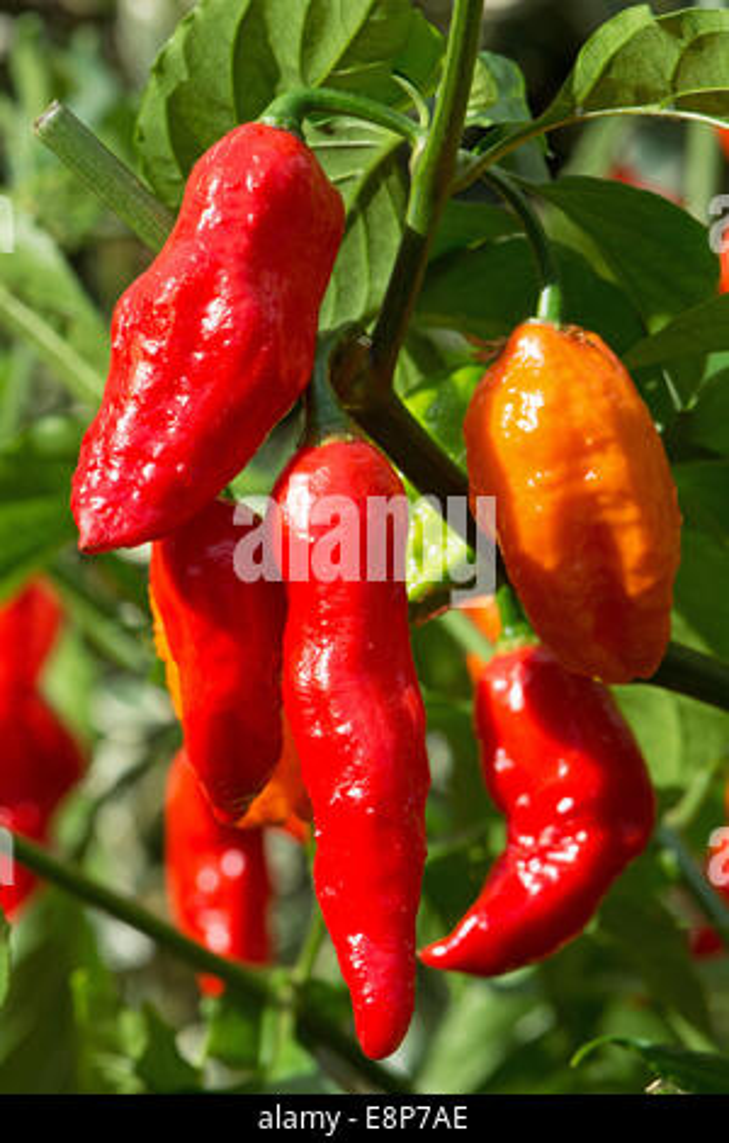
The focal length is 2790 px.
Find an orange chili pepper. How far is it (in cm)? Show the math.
Position in the image: (579, 499)
Opposite edges: (530, 322), (625, 682)
Apparent size = √((625 − 530)² + (682 − 322)²) = 372 px
True size ≈ 5.0 cm
Depth = focal length × true size / apparent size = 2790 × 5.0 / 372 = 37.5 cm
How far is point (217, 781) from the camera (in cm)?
37.6
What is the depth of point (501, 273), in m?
0.443
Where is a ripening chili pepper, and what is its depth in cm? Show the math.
Position in the image: (358, 723)
Opposite edges: (329, 431), (387, 1054)
Apparent size = √((387 − 329)² + (1054 − 431)²) = 626 px
True size ≈ 8.2 cm
Depth = focal length × true size / apparent size = 2790 × 8.2 / 626 = 36.5 cm
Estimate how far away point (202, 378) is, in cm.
36.2
